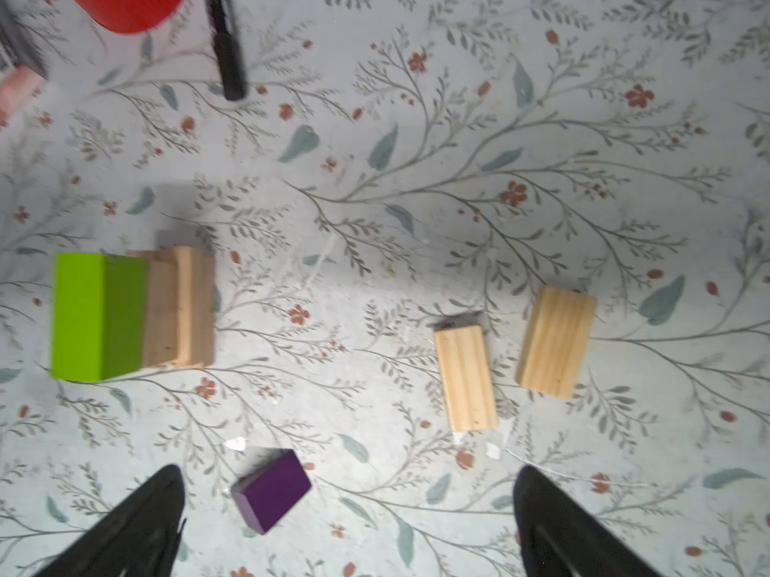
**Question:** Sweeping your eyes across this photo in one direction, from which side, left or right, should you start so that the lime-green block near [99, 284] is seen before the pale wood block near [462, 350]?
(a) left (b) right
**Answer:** a

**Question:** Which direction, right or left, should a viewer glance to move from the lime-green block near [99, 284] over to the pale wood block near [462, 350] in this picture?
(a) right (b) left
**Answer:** a

